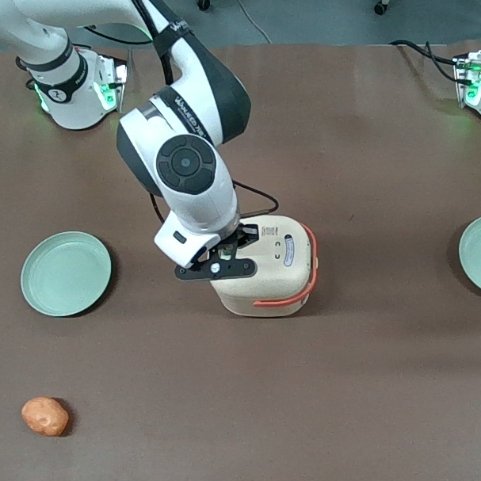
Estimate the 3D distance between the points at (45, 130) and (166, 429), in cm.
80.1
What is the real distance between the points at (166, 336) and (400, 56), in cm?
92.8
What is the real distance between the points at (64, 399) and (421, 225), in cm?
85.4
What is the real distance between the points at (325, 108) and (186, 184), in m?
0.805
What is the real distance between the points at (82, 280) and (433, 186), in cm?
82.6
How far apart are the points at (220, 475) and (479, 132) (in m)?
0.988
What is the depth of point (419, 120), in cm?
128.7
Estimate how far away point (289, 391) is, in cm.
106.1
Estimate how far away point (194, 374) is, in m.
1.081
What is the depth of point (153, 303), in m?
1.139
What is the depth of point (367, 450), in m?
1.016
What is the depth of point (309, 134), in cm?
127.1
